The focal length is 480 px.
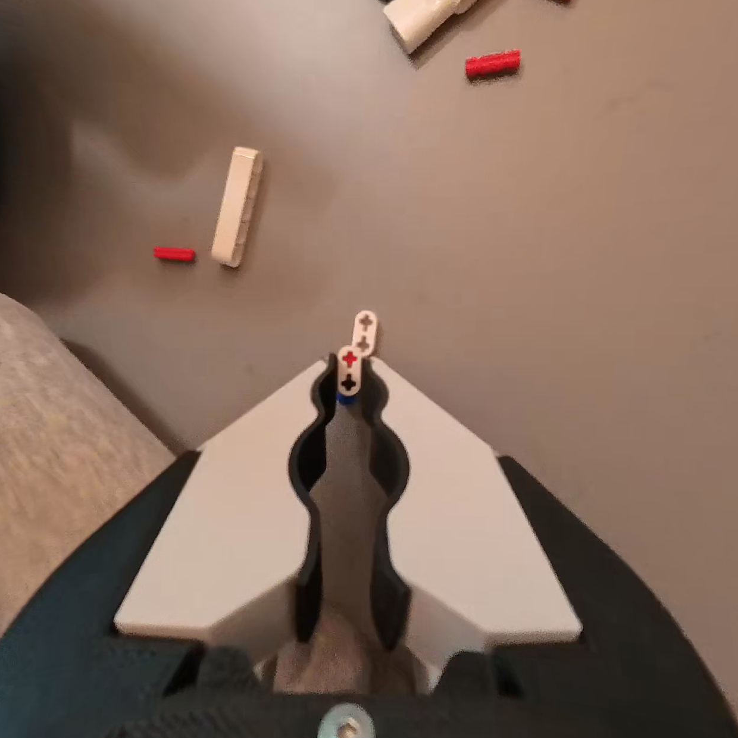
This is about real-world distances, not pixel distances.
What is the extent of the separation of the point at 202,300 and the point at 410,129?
0.308ft

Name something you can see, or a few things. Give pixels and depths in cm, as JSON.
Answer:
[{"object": "grey desk", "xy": [645, 265], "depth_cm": 14.9}]

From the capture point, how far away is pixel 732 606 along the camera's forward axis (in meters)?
0.15

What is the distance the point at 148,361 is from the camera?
188mm

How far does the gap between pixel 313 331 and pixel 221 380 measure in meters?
0.04

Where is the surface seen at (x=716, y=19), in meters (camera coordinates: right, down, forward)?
(0.093, -0.093, 0.141)

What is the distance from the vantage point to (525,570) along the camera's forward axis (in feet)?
0.23

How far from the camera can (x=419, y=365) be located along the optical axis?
166 mm

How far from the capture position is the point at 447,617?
64mm

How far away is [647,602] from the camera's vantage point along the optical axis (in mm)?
67

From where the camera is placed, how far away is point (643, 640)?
62 mm

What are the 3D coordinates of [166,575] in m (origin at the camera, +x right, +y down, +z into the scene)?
(-0.030, 0.031, 0.067)

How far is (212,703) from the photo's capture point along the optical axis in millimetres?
49
